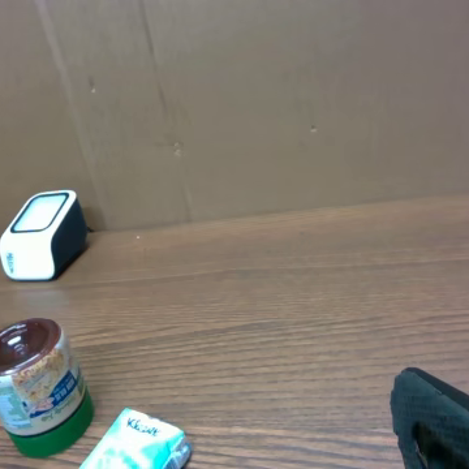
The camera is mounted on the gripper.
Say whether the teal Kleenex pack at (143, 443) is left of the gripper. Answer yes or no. Yes.
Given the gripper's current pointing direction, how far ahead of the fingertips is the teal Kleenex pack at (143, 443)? 5 in.
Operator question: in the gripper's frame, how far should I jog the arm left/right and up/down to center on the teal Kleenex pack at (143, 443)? 1 in left, then 7 in down.
